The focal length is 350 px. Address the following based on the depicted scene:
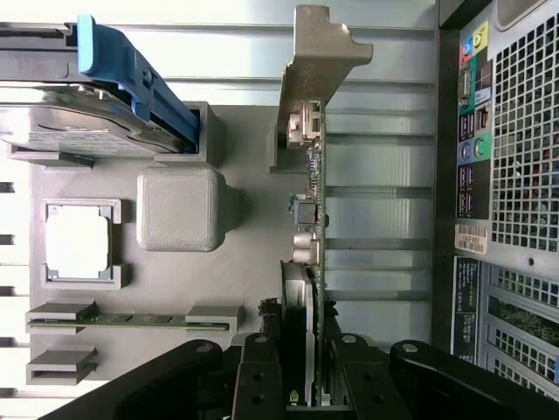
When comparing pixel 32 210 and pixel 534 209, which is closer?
pixel 534 209

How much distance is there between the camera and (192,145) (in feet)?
0.704

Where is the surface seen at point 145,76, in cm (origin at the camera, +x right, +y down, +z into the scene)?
(-4.9, -5.1, 12.7)

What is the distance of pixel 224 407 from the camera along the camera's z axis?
100 millimetres

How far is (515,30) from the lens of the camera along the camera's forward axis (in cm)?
18.6

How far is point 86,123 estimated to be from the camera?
136mm

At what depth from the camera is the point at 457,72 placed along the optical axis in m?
0.238

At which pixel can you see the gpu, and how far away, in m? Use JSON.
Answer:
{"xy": [316, 219], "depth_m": 0.147}

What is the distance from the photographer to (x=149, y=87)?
13.2cm

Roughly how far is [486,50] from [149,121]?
20.5 centimetres

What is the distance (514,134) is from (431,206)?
0.080 m

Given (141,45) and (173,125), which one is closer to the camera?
(173,125)

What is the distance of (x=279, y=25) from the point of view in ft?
0.831

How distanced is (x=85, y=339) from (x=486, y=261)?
28.4 centimetres

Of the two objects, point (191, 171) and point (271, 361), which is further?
point (191, 171)

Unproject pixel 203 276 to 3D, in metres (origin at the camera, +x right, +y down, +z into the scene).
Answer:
(-0.056, 0.046, 0.255)

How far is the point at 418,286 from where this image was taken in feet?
0.851

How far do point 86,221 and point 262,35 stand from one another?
0.608 feet
